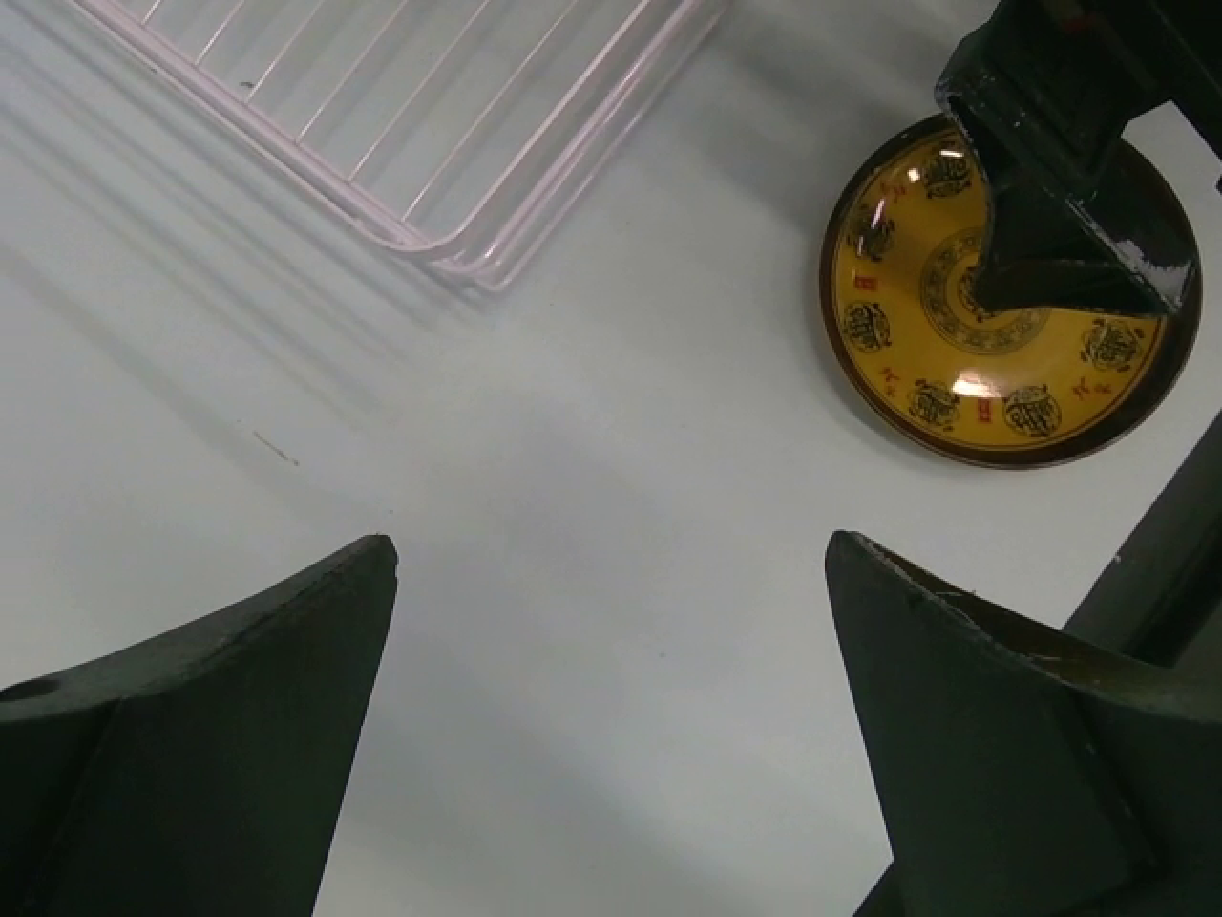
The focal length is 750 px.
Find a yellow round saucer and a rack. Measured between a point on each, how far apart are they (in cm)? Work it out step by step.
Yellow round saucer: pixel (1033, 386), depth ~ 30.2 cm
Rack: pixel (447, 123), depth ~ 33.2 cm
Difference across the image ~ 27.4 cm
Depth difference = 33.2 - 30.2 = 3.0 cm
Distance = sqrt(difference across the image**2 + depth difference**2) = sqrt(27.4**2 + 3.0**2) = 27.6 cm
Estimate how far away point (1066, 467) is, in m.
0.308
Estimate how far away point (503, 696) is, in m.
0.316
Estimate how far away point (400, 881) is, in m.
0.314
